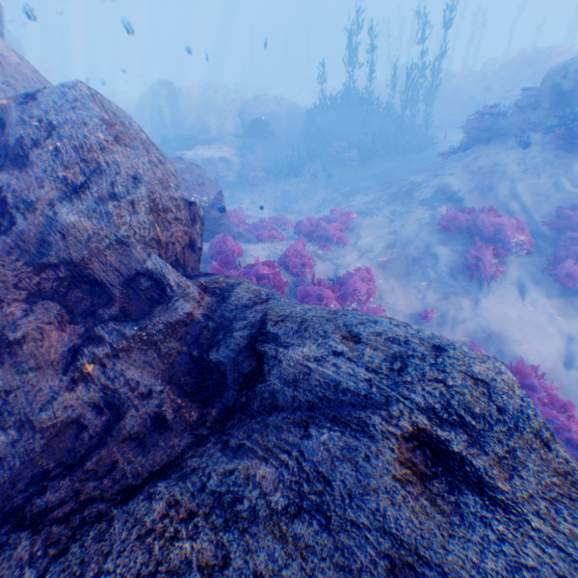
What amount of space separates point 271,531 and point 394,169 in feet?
58.8

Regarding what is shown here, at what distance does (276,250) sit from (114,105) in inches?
222

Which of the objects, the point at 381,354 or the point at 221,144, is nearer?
the point at 381,354

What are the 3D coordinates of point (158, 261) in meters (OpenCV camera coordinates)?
(-1.80, -0.38, 4.27)

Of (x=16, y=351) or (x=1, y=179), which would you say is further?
(x=1, y=179)

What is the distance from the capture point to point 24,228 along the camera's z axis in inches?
158

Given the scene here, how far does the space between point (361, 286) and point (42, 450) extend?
7267mm

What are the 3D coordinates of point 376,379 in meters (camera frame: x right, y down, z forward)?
(0.77, 0.80, 2.70)

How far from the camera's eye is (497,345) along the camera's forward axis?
25.6ft

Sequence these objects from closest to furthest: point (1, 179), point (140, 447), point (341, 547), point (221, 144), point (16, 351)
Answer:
point (341, 547) < point (140, 447) < point (16, 351) < point (1, 179) < point (221, 144)

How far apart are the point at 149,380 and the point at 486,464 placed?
3310 millimetres

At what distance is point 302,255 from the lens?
30.0 feet

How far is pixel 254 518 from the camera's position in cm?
228

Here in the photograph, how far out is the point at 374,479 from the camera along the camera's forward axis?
228 centimetres

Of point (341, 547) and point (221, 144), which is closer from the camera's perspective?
point (341, 547)

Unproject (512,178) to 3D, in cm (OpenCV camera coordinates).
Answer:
(789, -388, 1080)

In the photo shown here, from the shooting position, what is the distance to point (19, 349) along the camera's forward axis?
3470mm

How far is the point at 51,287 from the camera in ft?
13.2

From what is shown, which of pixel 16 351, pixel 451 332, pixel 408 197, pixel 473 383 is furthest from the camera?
pixel 408 197

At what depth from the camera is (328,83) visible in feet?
168

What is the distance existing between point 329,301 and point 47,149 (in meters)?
6.13

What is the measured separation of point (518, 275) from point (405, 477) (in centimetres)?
903

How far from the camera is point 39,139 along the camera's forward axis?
4567mm
